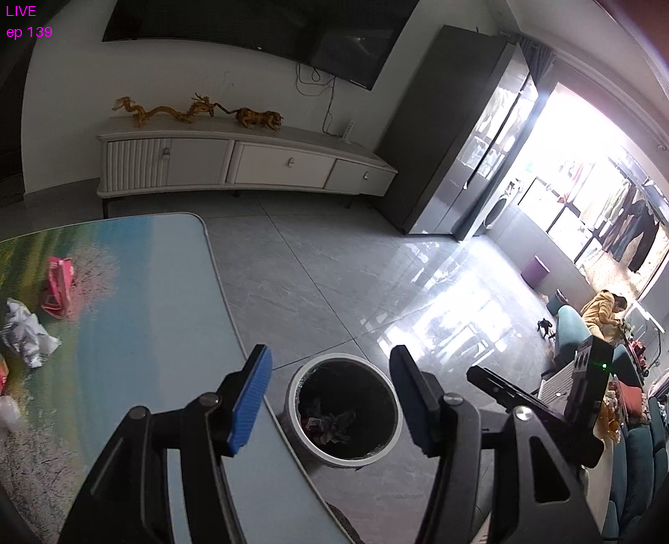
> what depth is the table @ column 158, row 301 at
about 244 mm
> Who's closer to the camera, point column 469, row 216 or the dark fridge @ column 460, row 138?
the dark fridge @ column 460, row 138
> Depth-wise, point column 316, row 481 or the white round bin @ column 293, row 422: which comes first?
the white round bin @ column 293, row 422
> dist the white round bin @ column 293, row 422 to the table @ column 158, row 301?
about 300 mm
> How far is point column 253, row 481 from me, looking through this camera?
about 163 mm
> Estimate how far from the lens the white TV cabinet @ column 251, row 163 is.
about 1111 mm
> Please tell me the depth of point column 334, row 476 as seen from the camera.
about 556 mm
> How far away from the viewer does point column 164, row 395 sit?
about 183 mm
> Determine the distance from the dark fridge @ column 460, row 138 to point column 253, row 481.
about 1832 mm
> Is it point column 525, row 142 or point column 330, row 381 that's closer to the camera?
point column 330, row 381
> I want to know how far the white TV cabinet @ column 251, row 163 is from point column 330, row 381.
about 1044 mm
